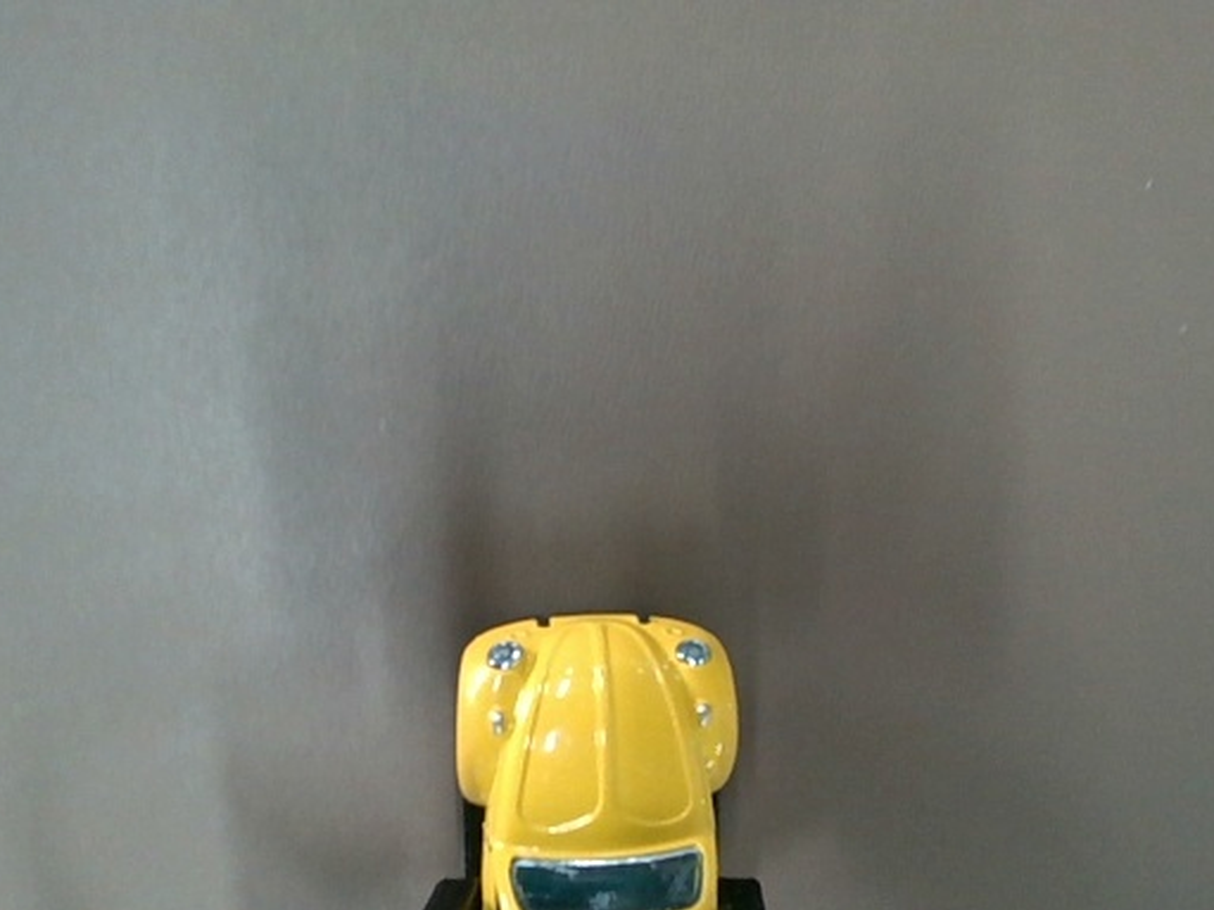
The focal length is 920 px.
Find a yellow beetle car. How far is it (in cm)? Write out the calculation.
Pixel: (595, 894)
Edge pixels: (483, 877), (716, 877)
Apparent size = 716 - 483 = 233 px
Actual size ≈ 3.4 cm
Distance = focal length × actual size / apparent size = 920 × 3.4 / 233 = 13.4 cm
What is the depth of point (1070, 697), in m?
0.182
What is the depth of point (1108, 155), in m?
0.169
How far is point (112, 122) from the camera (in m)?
0.143
